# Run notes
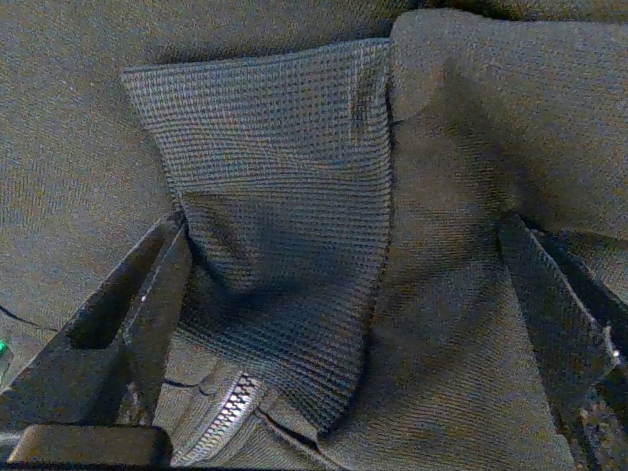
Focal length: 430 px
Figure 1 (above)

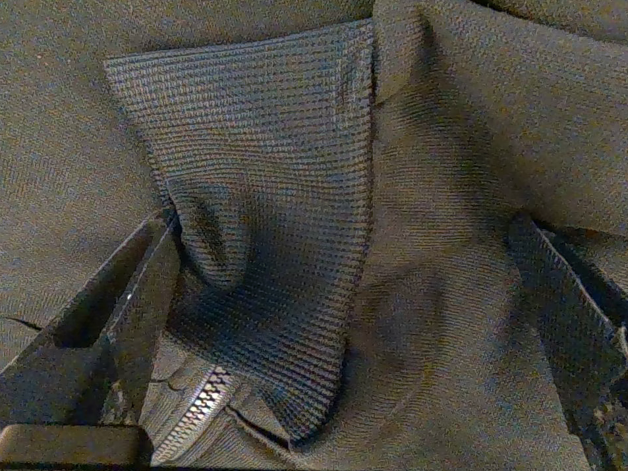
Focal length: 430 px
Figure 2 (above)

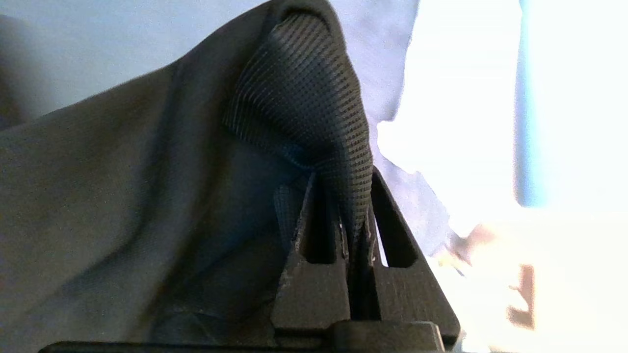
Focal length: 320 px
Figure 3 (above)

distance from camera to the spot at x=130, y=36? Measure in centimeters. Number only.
22.8

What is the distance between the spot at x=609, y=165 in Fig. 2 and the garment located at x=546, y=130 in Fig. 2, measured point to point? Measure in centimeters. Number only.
1.7

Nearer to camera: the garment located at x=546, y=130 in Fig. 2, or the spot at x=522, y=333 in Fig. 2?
garment located at x=546, y=130 in Fig. 2

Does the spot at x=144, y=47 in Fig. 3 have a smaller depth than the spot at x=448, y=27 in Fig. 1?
No.

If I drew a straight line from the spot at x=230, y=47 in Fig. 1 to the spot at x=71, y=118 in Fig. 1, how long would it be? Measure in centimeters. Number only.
5.1

